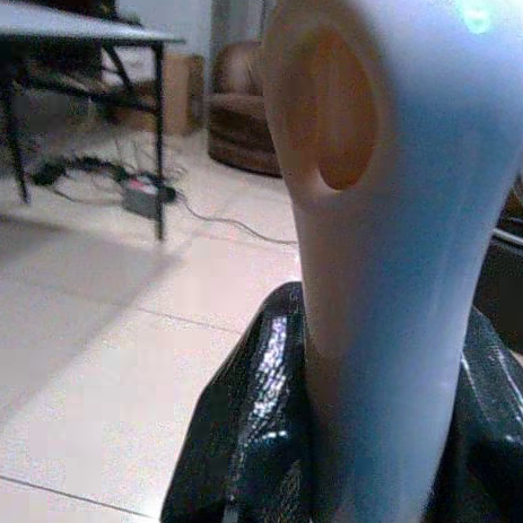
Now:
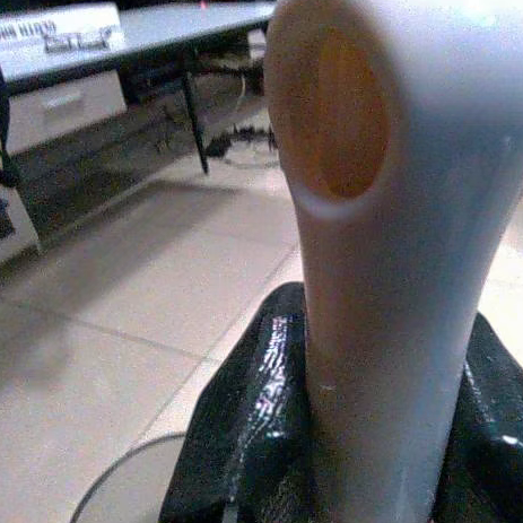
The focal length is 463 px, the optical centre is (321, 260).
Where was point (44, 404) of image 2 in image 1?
out of view
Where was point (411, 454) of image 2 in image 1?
on the gripper
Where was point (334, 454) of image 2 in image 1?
on the gripper
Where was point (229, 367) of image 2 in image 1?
on the gripper
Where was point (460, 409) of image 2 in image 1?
on the gripper
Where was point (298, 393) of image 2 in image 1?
on the gripper
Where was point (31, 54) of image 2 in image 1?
out of view
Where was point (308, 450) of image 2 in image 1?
on the gripper
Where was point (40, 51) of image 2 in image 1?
out of view
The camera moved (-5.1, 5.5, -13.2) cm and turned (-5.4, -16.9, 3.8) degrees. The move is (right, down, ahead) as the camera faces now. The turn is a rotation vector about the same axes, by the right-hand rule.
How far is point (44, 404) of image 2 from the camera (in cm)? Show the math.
Same point in image 1: out of view, so can't triangulate
Depth: about 93.5 cm
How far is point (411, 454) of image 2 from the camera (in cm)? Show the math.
Same point in image 1: it moves with the camera, so can't triangulate
Depth: about 6.0 cm
